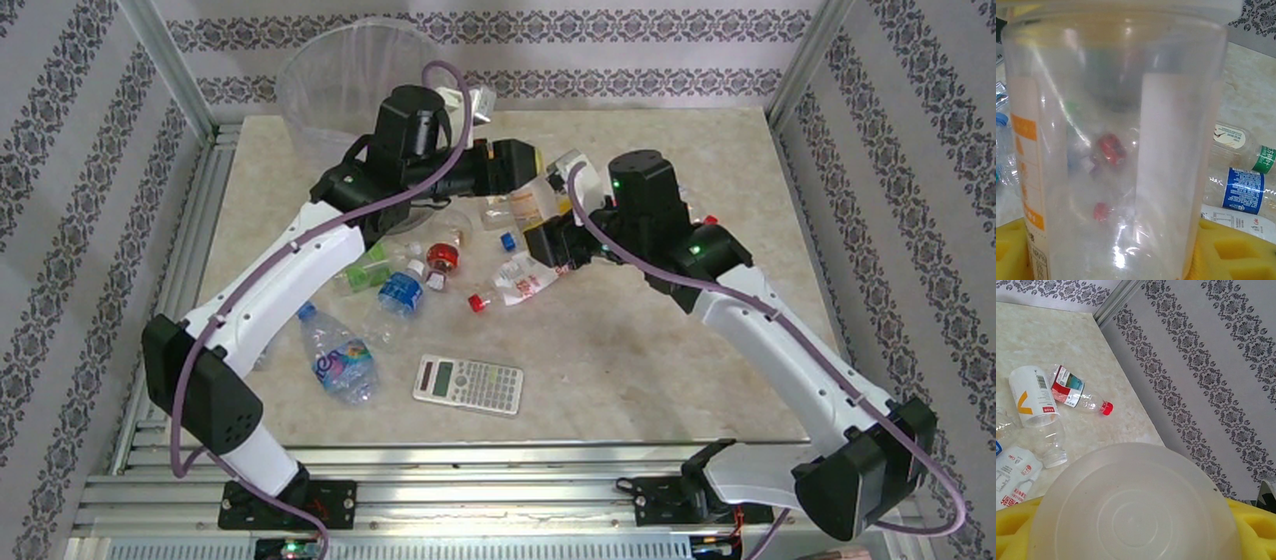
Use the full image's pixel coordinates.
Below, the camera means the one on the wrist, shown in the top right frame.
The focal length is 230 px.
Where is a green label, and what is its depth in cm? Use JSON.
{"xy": [1265, 159], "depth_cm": 31.9}
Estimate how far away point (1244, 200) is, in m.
0.29
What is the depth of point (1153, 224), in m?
0.07
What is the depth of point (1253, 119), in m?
0.41
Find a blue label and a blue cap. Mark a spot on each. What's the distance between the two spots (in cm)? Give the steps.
Blue label: pixel (1245, 189), depth ≈ 29.4 cm
Blue cap: pixel (999, 119), depth ≈ 46.9 cm
Gap in the image plane ≈ 41.0 cm
Depth gap = 46.9 - 29.4 = 17.5 cm
Straight-line distance = √(gap in the image plane² + depth gap²) = √(41.0² + 17.5²) = 44.6 cm
